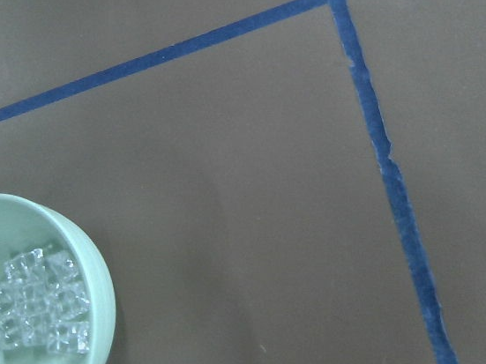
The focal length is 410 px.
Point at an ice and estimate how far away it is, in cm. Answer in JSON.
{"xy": [69, 335], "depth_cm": 25.5}
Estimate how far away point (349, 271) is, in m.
0.222
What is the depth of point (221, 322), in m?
0.238
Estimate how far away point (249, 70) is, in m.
0.254
